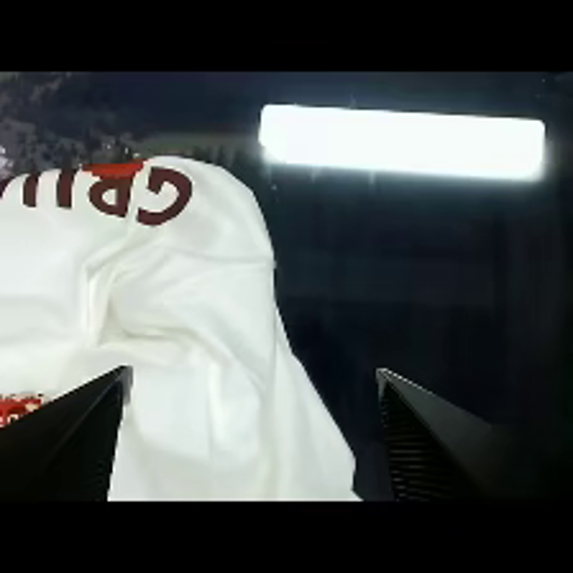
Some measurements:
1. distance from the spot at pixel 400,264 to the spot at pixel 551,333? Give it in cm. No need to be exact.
About 12 cm
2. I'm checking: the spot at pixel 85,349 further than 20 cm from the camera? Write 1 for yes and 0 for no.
1
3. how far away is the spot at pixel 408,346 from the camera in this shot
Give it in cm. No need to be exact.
About 42 cm
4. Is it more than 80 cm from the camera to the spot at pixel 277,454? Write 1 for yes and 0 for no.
0
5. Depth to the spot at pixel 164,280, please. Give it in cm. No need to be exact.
About 42 cm
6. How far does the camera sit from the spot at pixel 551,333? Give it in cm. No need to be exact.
About 42 cm
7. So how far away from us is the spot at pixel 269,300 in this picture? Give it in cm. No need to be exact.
About 42 cm
